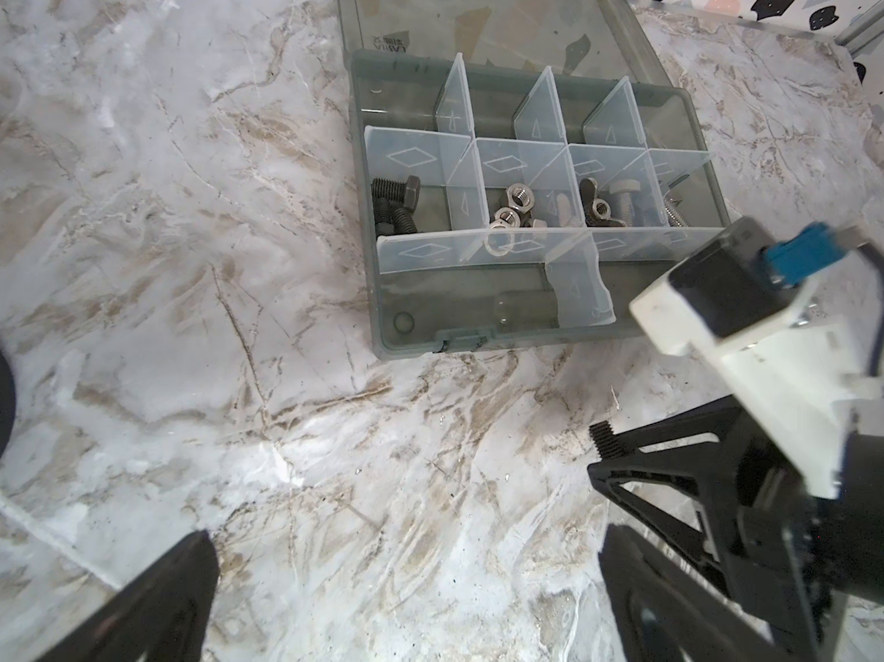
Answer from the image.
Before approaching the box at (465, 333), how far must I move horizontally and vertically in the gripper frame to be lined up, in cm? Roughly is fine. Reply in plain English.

To line the gripper up with the box at (465, 333) in its own frame, it should move 3 centimeters right and 2 centimeters down.

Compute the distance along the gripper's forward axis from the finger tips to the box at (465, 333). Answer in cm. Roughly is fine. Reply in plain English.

Along the gripper's pointing direction, the box at (465, 333) lies ahead of the fingertips by 14 centimeters.

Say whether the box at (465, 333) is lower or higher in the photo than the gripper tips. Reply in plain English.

The box at (465, 333) is higher in the photo.

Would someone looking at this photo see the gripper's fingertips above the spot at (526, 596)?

Yes.

